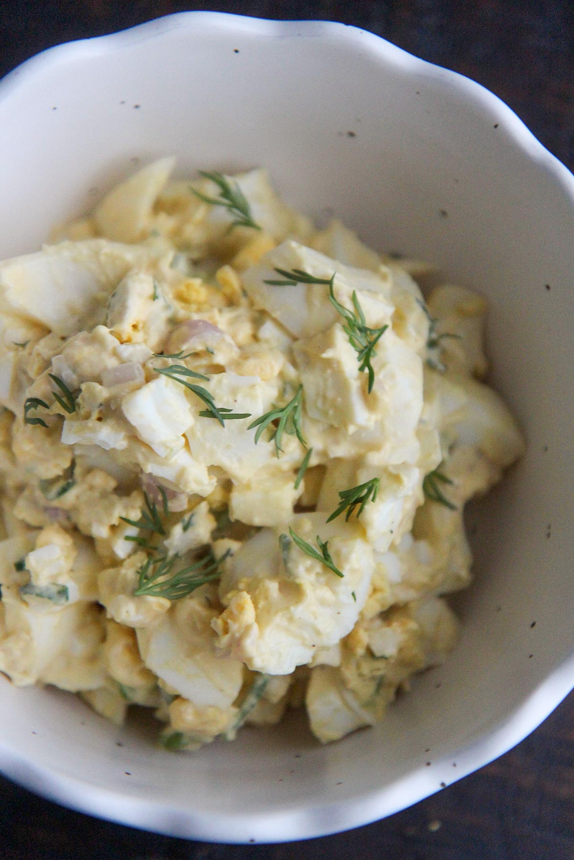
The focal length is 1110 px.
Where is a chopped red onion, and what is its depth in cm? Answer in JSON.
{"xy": [194, 336], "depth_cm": 21.2}
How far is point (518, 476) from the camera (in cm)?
24.9
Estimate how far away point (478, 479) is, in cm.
24.3
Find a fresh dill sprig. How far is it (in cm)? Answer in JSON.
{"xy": [350, 317], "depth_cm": 21.7}
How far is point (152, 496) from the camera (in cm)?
21.6
